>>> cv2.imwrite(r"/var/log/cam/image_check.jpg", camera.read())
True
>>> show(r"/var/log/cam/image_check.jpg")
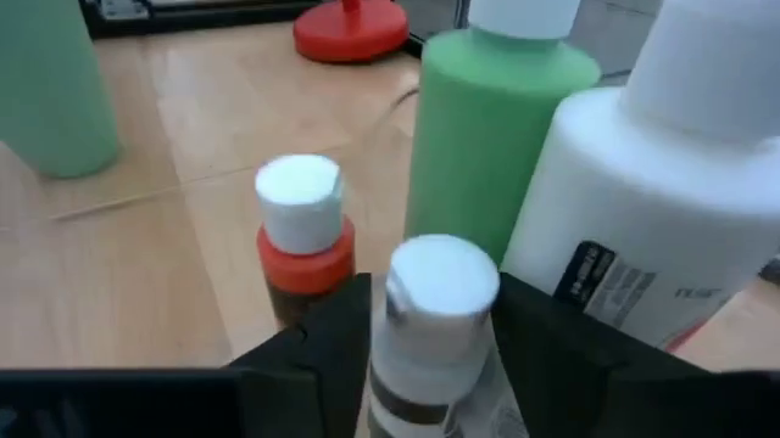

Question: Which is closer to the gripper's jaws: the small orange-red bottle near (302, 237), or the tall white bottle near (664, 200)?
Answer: The small orange-red bottle.

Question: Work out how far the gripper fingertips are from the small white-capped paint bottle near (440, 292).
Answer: 0.017 m.

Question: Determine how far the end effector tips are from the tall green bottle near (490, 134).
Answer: 0.044 m.

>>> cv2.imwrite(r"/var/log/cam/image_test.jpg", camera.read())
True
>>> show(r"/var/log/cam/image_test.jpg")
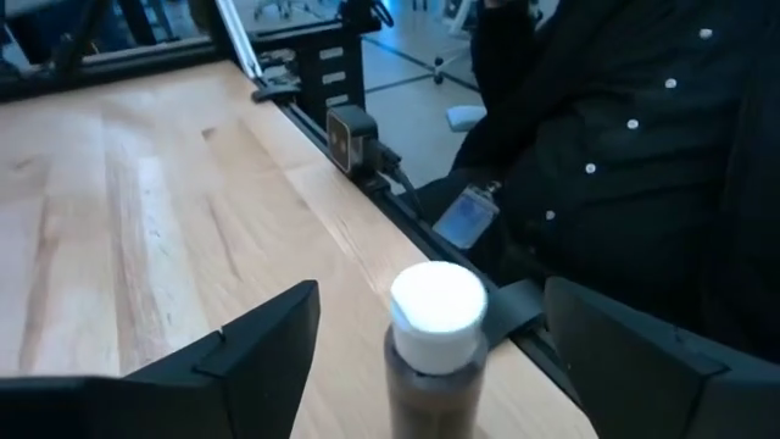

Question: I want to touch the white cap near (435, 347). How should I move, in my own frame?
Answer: 0.002 m right, 0.014 m down, 0.006 m back.

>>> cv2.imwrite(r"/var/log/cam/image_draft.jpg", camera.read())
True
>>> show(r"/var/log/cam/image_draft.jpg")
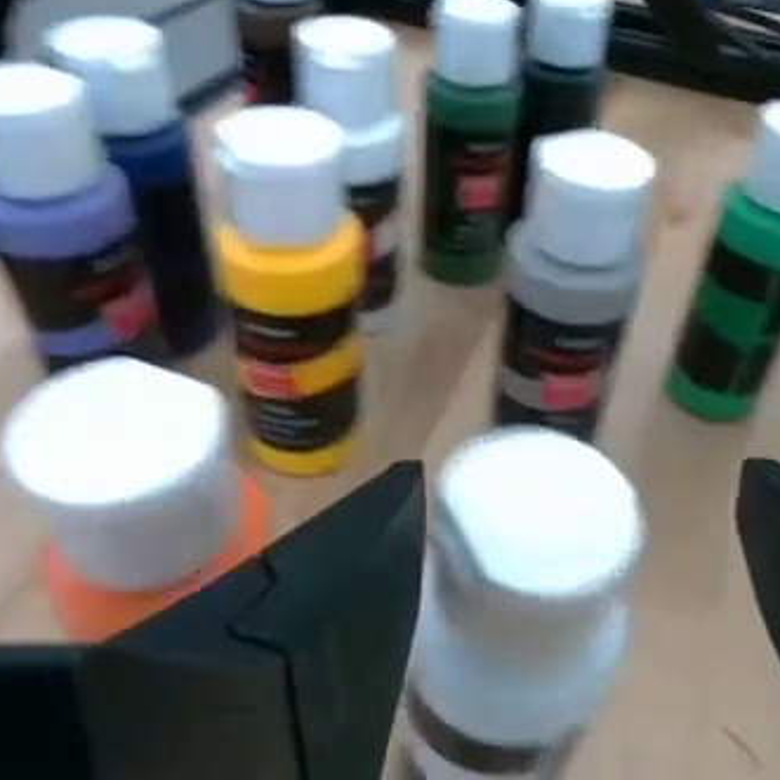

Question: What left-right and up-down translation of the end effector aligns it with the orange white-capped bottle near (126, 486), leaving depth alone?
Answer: 0.059 m left, 0.007 m up.

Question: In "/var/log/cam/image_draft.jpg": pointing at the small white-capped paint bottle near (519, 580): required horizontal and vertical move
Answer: 0.009 m left, 0.003 m down.

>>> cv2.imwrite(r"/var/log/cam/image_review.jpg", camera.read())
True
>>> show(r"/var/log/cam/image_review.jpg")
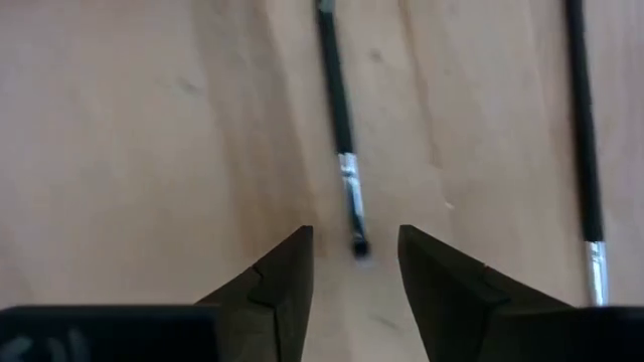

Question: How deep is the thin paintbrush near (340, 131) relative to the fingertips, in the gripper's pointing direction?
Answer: 0.013 m.

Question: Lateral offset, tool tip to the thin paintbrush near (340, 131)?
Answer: 0.005 m left.

